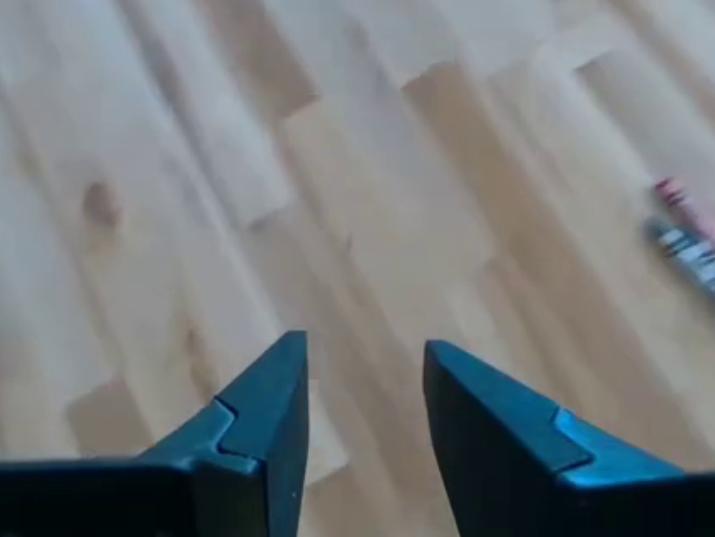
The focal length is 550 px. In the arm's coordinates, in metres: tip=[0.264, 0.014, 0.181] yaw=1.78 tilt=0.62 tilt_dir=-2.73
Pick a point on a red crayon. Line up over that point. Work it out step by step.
Red crayon: pixel (688, 212)
Where the gripper would land: (401, 386)
Offset right in the picture: about 0.156 m
Offset up in the picture: about 0.090 m
Picture right, in the arm's axes = (cos(yaw), sin(yaw)) = (cos(1.78), sin(1.78)) = (-0.208, 0.978)
Picture up, in the arm's axes = (-sin(yaw), cos(yaw)) = (-0.978, -0.208)
Move = offset right * picture right + offset up * picture up = 0.156 * (-0.208, 0.978) + 0.090 * (-0.978, -0.208) = (-0.120, 0.134) m
New position = tip + move = (0.264, 0.014) + (-0.120, 0.134) = (0.144, 0.148) m
Distance to move = sqrt((-0.120)^2 + 0.134^2) = 0.180 m
Lined up before moving (within 0.02 m)? 0.180 >= 0.02, so no
